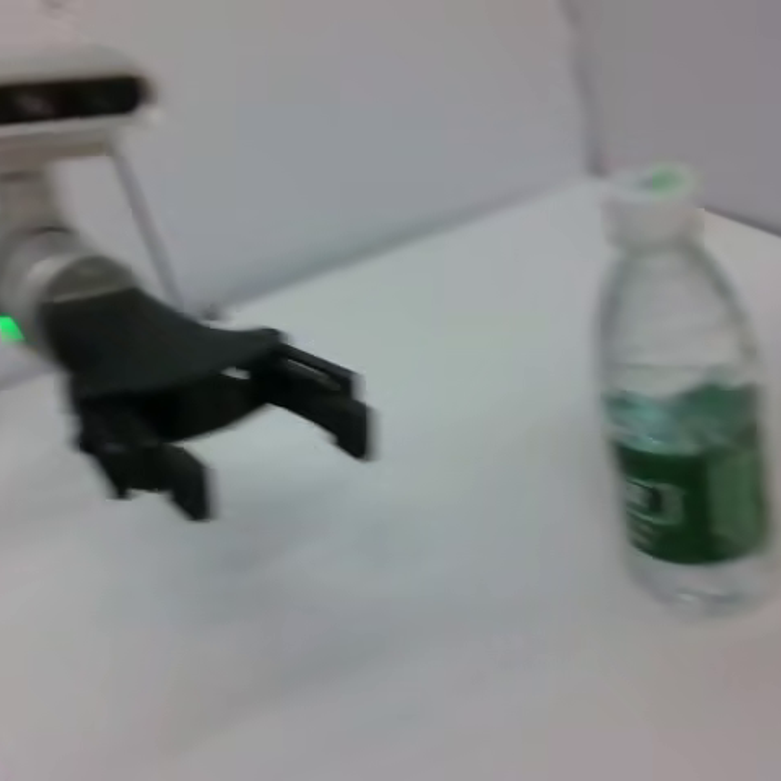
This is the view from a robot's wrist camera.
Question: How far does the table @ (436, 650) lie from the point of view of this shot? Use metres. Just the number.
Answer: 0.431

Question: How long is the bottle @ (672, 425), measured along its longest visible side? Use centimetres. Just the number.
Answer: 18.5

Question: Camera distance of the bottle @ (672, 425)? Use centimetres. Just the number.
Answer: 37.5

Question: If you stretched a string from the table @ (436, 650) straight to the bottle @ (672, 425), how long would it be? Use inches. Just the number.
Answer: 5.6

